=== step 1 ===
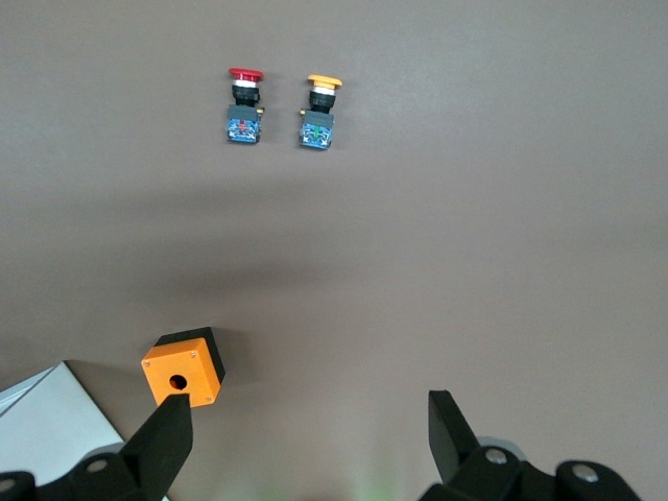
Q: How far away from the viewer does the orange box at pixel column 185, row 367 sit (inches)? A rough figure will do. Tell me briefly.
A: The depth is 19 inches.
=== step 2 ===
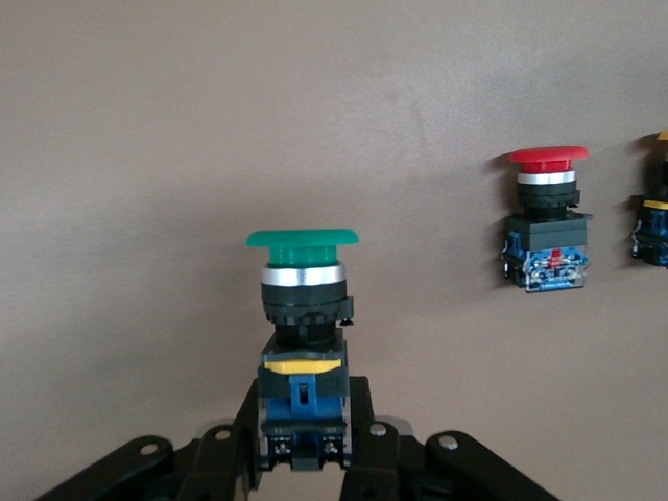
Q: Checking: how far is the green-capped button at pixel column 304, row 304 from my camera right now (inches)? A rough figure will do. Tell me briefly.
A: I'd say 5 inches.
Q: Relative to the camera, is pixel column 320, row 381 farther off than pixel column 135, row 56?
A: no
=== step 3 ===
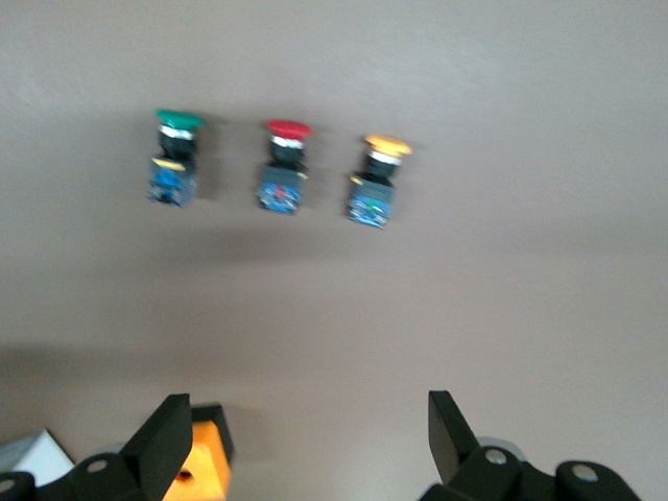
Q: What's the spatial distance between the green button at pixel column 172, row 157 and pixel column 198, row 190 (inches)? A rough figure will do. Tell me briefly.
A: It comes to 2 inches.
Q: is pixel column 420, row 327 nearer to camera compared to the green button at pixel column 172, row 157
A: no
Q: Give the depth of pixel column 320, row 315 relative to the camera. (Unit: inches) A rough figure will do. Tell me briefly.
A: Its depth is about 17 inches.
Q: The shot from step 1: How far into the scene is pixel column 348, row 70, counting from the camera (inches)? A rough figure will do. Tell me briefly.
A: About 18 inches from the camera.
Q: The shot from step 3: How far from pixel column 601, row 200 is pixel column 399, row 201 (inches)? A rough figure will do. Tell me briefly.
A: Straight line: 8 inches.
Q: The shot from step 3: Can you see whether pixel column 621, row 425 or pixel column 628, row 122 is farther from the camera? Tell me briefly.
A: Probably pixel column 621, row 425.
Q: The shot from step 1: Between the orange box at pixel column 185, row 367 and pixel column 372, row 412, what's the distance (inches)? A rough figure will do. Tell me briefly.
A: Around 11 inches.
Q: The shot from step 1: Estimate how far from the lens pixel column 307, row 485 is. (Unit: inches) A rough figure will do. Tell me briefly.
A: The camera is 25 inches from pixel column 307, row 485.
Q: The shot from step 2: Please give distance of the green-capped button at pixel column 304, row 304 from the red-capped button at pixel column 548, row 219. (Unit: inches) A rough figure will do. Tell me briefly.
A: They're about 6 inches apart.
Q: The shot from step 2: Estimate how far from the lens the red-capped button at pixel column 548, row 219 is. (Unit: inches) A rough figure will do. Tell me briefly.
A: Its depth is about 9 inches.
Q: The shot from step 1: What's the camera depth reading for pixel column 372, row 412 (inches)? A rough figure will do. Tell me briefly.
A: Around 23 inches.
